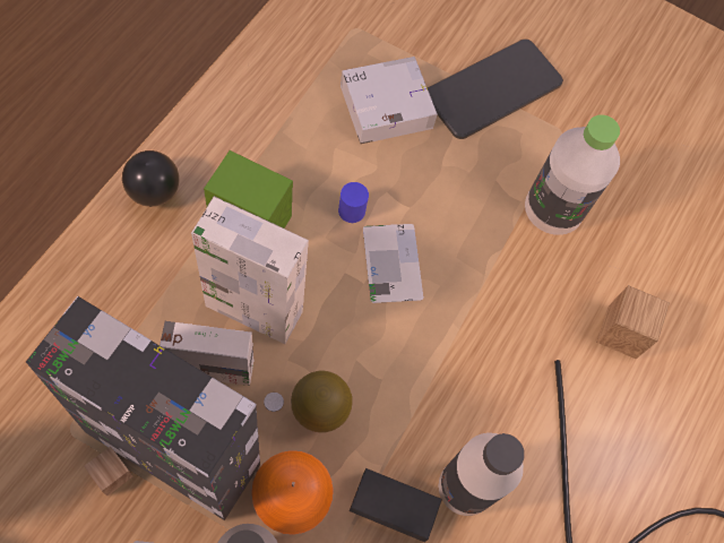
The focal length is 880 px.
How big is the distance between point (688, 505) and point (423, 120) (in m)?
0.467

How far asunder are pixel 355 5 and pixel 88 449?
582 mm

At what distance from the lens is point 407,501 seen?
78.8cm

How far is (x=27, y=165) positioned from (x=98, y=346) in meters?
1.170

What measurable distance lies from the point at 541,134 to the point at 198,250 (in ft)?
1.434

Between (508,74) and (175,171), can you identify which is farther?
(508,74)

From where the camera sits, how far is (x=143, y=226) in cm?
89.7

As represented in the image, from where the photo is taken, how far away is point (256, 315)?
0.822 m

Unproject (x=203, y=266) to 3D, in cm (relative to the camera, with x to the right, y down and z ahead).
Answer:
(-14.0, -0.5, 77.3)

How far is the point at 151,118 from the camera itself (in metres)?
1.737

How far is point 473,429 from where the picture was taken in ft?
2.771

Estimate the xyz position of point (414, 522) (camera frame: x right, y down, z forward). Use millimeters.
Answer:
(46, 222, 781)

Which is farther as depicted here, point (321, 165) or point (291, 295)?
point (321, 165)

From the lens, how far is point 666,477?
2.765 ft

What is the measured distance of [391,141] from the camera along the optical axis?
96.4 cm

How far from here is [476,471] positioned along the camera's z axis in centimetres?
70.5
